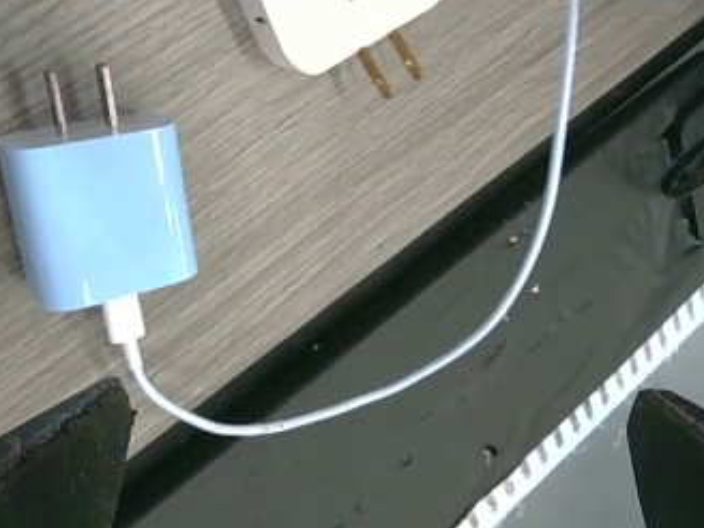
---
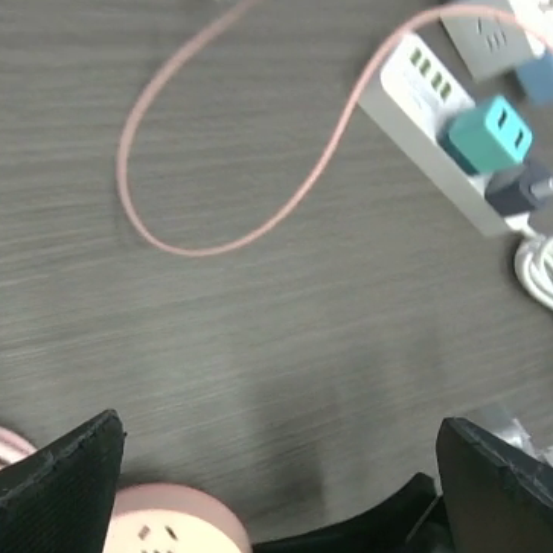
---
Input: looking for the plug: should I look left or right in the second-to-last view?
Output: left
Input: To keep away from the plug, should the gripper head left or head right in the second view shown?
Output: left
